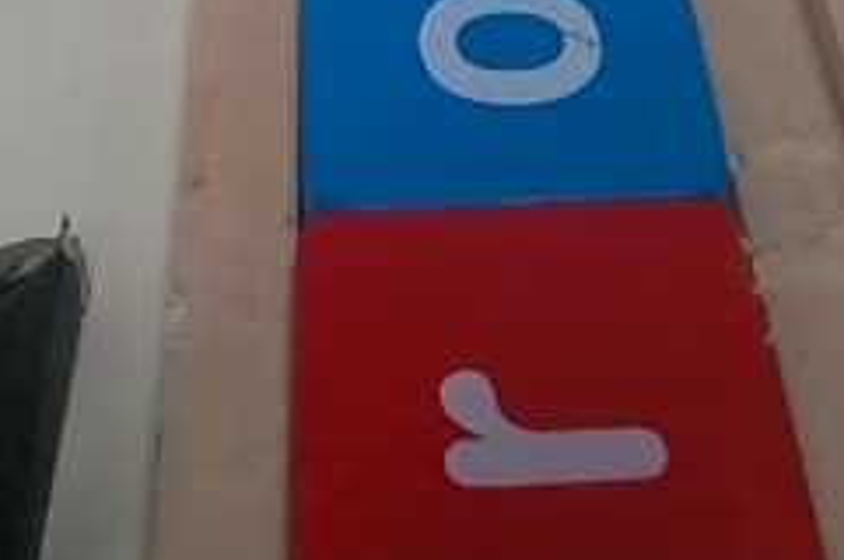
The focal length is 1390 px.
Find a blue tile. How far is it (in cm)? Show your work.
Location: (502, 57)
Opposite edges: (304, 69), (699, 52)
Apparent size = sqrt((699 - 304)**2 + (69 - 52)**2) = 395 px
Real size ~ 3.1 cm
Distance = focal length * real size / apparent size = 1390 * 3.1 / 395 = 10.9 cm
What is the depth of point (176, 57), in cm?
12.3
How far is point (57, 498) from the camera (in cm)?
9.8
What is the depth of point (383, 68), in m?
0.11
